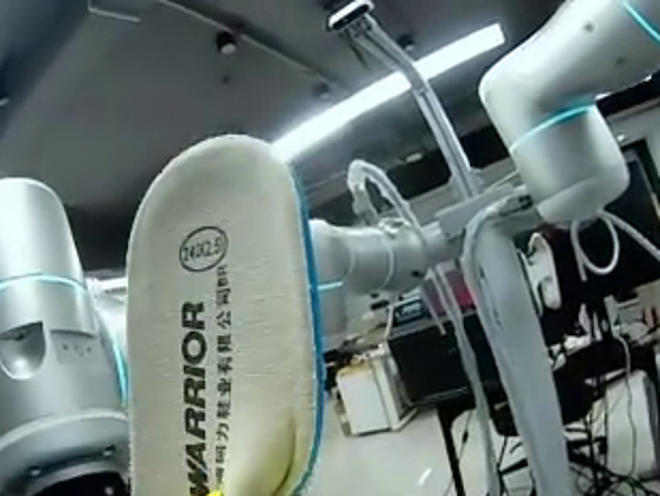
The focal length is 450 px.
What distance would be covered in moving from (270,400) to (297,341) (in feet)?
0.06

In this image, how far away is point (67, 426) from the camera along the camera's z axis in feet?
0.62

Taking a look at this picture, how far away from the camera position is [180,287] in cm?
12.4

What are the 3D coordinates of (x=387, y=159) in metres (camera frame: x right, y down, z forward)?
(0.749, -1.140, 5.689)

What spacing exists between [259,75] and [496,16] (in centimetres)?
238.1

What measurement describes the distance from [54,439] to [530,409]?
88.7 cm

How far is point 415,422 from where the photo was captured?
12.917 feet

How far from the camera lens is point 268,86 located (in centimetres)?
409.0

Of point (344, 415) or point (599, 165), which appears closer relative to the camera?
point (599, 165)

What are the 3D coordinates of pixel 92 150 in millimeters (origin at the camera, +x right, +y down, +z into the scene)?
(-2149, -998, 3761)

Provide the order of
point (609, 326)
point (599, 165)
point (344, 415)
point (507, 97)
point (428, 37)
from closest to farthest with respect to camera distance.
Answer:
point (599, 165)
point (507, 97)
point (609, 326)
point (428, 37)
point (344, 415)

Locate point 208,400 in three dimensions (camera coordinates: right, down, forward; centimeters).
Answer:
(-3.2, 4.1, 11.3)

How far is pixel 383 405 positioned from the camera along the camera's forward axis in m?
3.95

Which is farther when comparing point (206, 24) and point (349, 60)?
point (349, 60)

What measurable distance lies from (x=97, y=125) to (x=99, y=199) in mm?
1295

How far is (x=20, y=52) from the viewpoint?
90.92 inches

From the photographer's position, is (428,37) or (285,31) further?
(428,37)

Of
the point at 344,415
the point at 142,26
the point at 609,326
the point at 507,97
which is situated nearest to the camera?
the point at 507,97

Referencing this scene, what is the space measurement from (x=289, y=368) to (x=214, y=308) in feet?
0.09

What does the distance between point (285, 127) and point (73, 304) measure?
15.607 feet

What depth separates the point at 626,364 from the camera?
3.503 feet

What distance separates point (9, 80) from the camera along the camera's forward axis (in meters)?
2.38

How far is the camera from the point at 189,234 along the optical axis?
12.7cm
